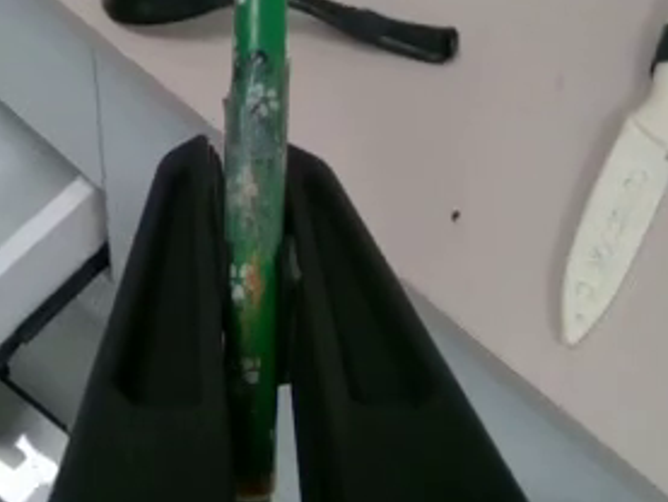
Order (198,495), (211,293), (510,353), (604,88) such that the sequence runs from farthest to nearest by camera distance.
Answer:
(604,88) → (510,353) → (211,293) → (198,495)

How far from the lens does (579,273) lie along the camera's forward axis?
13.60 inches

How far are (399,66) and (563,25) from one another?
0.09m

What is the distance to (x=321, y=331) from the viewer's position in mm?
90

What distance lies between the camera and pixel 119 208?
1.858 ft

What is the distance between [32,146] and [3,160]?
0.106 feet

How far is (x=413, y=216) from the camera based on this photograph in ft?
1.13

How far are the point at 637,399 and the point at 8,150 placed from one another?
612 millimetres

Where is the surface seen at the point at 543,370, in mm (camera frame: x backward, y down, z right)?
(-334, 47, 80)

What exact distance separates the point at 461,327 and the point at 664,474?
0.09 meters

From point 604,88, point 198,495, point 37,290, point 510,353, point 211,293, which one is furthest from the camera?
point 37,290

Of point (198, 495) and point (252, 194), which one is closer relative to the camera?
point (198, 495)

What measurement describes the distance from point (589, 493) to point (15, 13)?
15.56 inches

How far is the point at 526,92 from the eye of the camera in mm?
386

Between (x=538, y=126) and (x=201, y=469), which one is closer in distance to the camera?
(x=201, y=469)

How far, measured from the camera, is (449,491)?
0.08m

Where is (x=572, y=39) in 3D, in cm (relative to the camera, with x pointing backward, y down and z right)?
(-40.6, -10.5, 11.5)

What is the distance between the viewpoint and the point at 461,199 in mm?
354

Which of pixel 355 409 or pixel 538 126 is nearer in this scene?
pixel 355 409

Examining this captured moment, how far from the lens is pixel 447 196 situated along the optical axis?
0.35m

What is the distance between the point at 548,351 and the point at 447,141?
0.325ft

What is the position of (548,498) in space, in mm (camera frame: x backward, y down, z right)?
(-450, 130, 109)

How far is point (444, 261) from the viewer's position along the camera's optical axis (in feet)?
1.12
